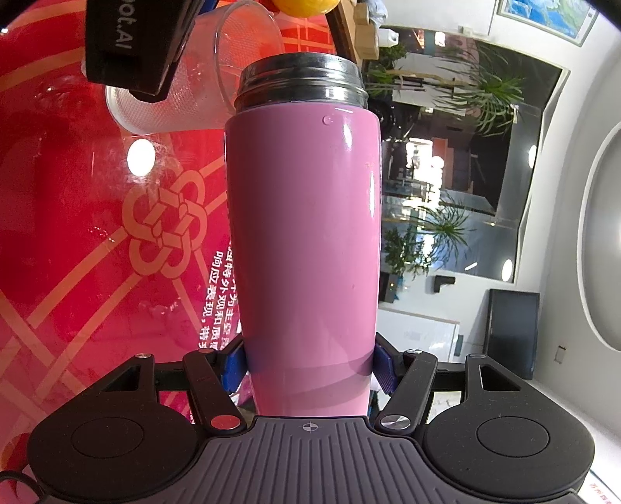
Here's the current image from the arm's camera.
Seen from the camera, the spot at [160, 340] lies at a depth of 0.19 m.
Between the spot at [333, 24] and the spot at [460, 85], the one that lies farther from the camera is the spot at [460, 85].
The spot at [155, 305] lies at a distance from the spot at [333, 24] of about 2.01 m.
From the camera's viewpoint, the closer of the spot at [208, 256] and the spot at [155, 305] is the spot at [155, 305].
